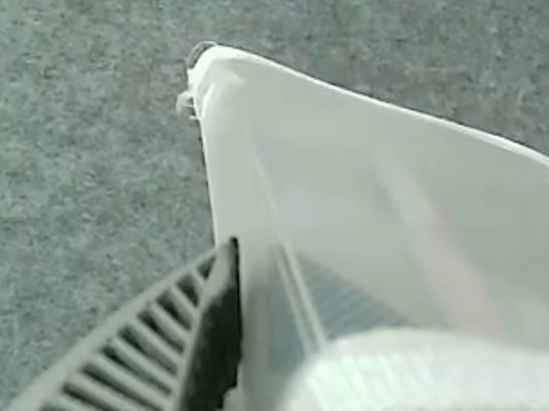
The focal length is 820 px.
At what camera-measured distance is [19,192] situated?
0.919 ft

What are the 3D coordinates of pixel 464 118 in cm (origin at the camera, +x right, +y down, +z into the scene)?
(7.4, -3.4, 31.1)

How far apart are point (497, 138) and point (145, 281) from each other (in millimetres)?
141

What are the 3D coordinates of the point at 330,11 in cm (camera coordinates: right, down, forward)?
(2.3, -7.8, 32.5)

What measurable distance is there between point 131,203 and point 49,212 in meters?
0.026

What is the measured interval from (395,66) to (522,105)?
5.2 cm

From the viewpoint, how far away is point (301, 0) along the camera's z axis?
326 millimetres

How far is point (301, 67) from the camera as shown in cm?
31.3

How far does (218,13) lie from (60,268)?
4.62 inches

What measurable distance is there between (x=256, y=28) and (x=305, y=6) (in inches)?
0.91

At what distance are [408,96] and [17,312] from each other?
0.521 ft

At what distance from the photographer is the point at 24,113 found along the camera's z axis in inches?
11.54

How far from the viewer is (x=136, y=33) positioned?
313mm

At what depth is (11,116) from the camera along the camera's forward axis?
29.2 cm

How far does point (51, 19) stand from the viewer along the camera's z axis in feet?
1.022

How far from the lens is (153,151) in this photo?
0.290 metres

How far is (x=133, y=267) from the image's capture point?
27.2 centimetres

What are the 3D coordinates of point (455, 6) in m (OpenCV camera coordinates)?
(0.075, -0.083, 0.332)
